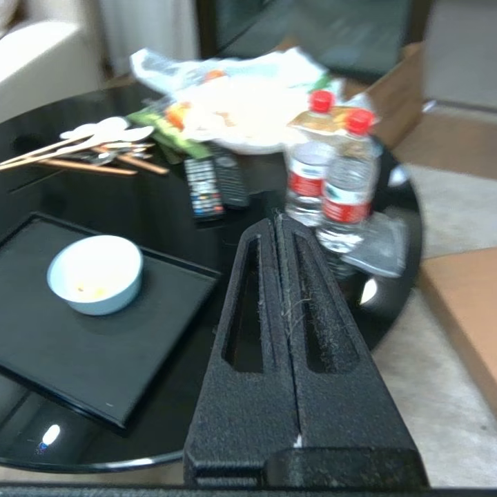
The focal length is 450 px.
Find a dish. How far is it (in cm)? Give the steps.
Pixel: (96, 274)
Endpoints: (48, 268), (141, 280)
Apparent size = sqrt((141 - 48)^2 + (280 - 268)^2) = 94 px
Real size: about 13.3 cm
Depth = focal length * real size / apparent size = 450 * 13.3 / 94 = 63.7 cm
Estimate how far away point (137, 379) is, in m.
0.525
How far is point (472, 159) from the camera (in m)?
1.658
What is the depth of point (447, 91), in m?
2.044
